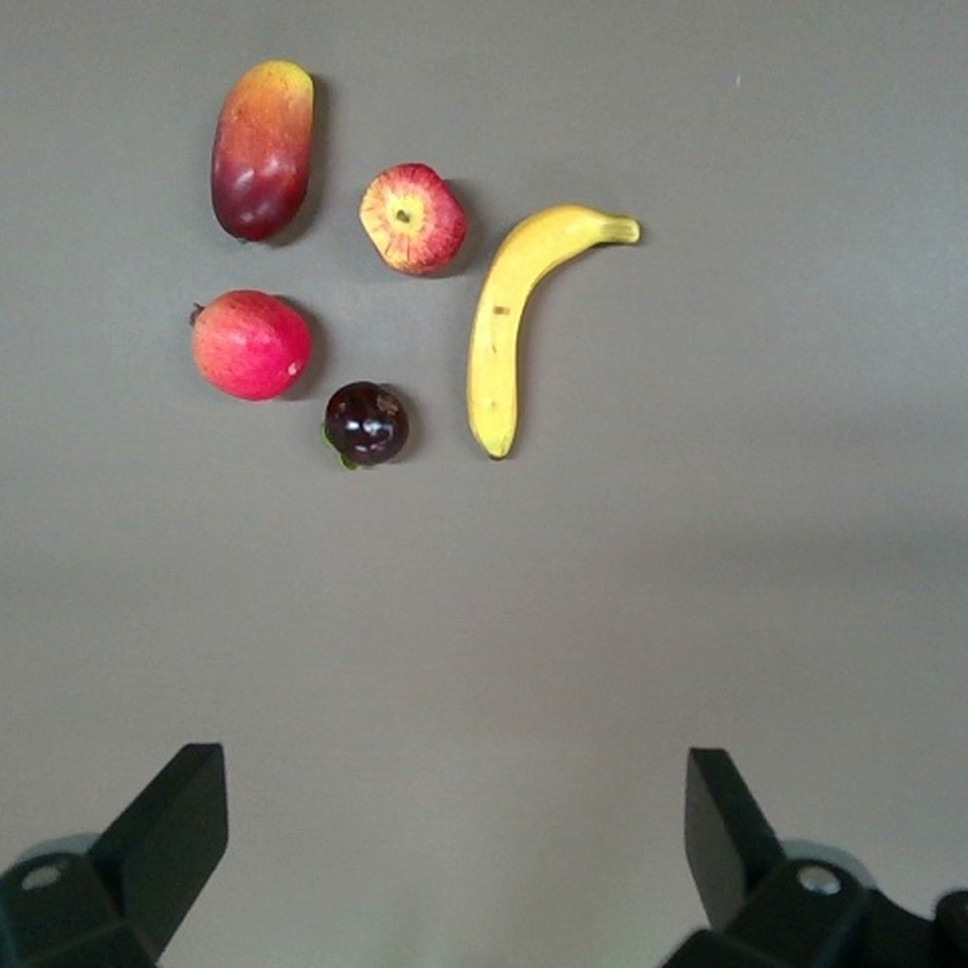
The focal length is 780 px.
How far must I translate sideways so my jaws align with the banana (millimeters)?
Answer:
43 right
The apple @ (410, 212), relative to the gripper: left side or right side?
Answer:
left
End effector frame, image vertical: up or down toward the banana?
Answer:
up
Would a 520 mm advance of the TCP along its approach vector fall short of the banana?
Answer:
no
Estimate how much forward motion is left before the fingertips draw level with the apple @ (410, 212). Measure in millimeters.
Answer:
364
